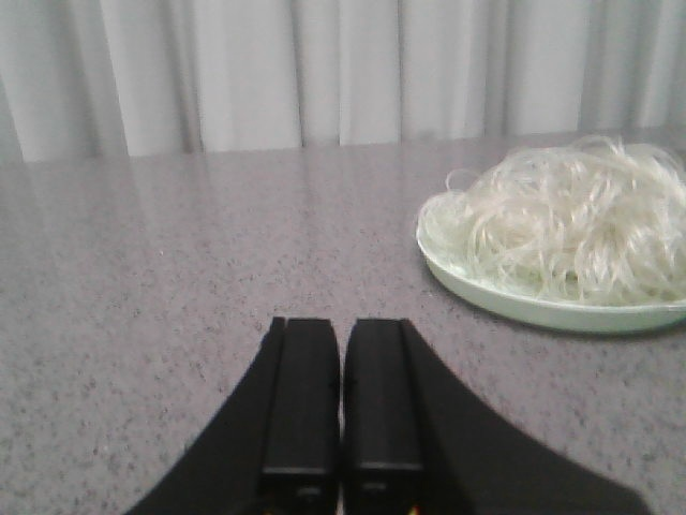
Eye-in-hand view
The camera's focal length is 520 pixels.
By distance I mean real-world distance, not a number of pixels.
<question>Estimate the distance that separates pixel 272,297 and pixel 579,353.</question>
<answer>17.5 centimetres</answer>
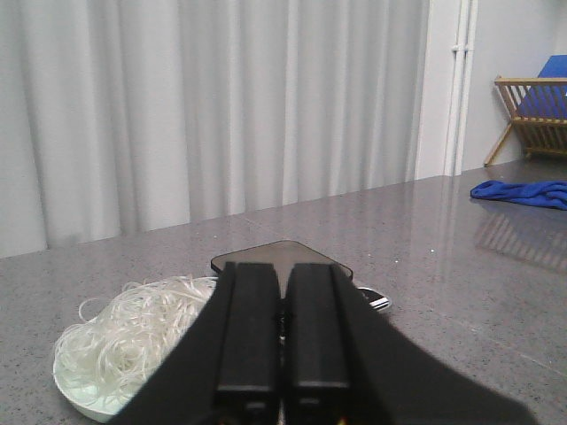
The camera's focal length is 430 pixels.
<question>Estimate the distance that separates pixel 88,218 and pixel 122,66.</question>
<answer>26.2 centimetres</answer>
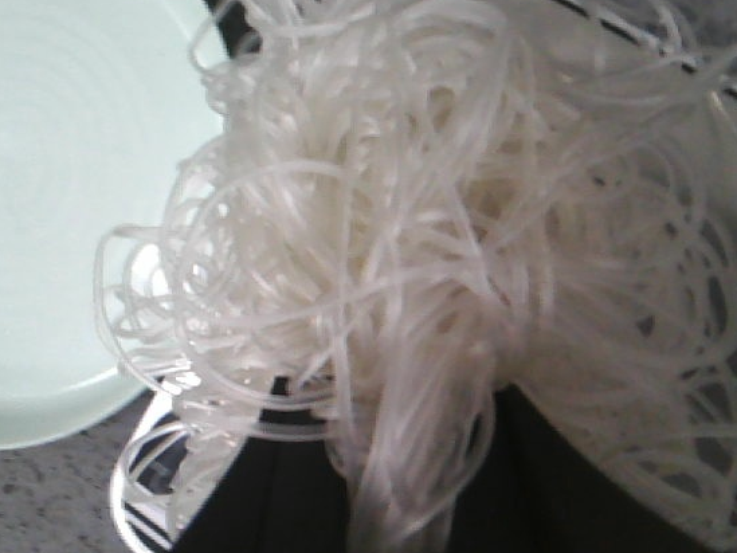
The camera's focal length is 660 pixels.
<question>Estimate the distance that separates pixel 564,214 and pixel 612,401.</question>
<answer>3.6 centimetres</answer>
